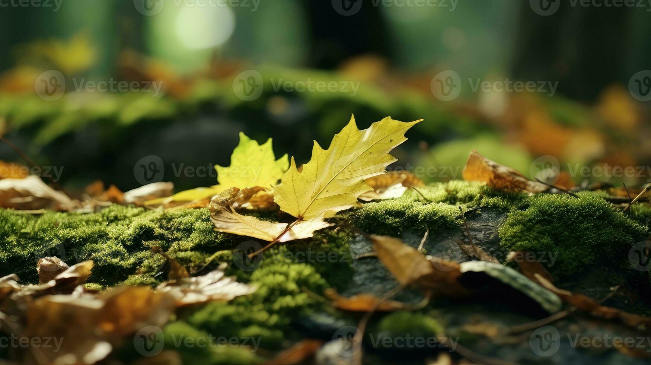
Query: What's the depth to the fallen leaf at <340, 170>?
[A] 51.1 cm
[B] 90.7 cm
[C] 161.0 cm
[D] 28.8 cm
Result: D
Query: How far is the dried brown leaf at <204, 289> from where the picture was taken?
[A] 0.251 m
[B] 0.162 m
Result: A
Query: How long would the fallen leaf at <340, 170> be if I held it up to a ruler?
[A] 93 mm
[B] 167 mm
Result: A
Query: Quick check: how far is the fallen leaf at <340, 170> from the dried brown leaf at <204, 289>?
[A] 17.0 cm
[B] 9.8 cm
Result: B
